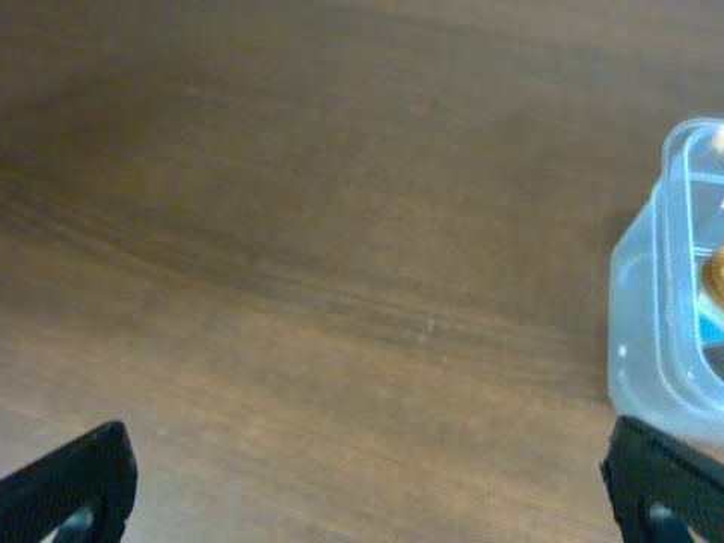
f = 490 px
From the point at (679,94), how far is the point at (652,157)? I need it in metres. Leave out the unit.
0.066
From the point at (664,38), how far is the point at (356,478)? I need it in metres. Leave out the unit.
0.400
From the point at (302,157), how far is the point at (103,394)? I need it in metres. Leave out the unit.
0.202
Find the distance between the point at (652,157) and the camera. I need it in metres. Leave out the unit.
0.332
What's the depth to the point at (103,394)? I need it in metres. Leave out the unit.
0.292
